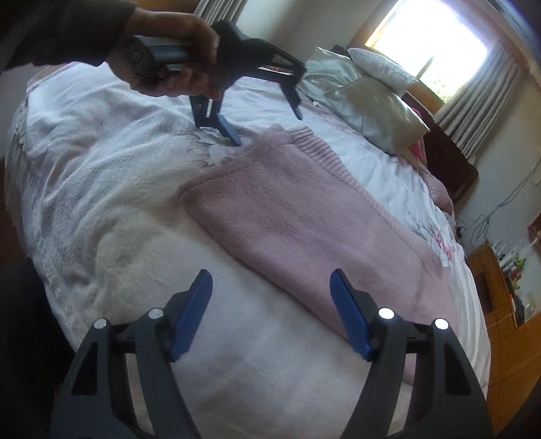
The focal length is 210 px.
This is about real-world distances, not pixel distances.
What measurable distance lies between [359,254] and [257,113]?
32.3 cm

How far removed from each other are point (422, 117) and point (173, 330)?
2012 mm

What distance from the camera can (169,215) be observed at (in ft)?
0.526

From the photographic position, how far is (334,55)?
85.5 centimetres

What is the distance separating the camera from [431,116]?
48.01 inches

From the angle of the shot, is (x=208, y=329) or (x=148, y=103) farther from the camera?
(x=148, y=103)

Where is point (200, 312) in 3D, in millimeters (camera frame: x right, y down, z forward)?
(-34, 44, 88)

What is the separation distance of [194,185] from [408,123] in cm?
104.9

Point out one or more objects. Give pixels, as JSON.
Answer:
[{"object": "bright window", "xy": [429, 44]}]

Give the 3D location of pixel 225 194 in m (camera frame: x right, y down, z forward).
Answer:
(-0.047, -0.026, 0.203)

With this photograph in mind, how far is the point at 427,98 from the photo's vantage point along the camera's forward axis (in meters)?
1.237

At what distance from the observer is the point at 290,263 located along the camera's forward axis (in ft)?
0.620

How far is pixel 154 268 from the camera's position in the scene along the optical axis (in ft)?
0.429

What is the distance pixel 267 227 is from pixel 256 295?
0.072m

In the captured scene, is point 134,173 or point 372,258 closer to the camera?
point 134,173

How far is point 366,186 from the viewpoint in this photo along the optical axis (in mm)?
400

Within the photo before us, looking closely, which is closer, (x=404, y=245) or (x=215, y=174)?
(x=215, y=174)

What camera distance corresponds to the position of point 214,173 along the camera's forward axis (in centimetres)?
21.2
